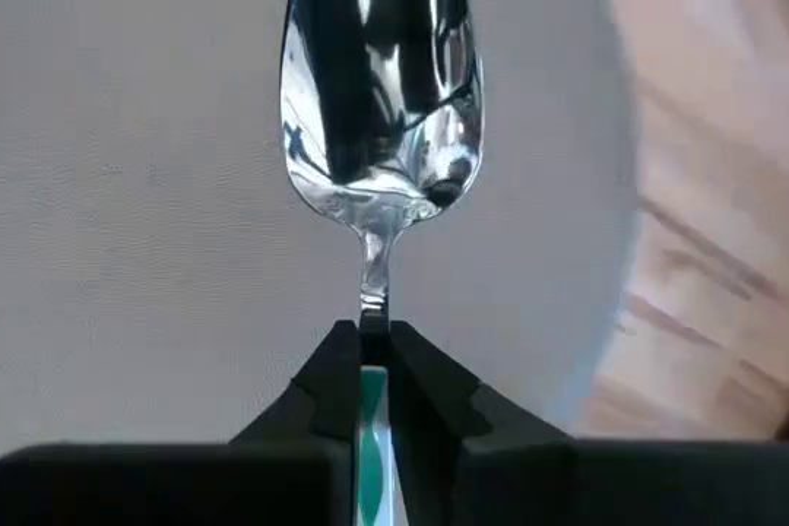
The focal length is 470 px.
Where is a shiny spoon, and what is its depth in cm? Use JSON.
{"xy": [380, 101], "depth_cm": 10.0}
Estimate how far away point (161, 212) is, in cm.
18.7
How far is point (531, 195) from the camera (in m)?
0.222
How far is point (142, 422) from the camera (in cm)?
19.6
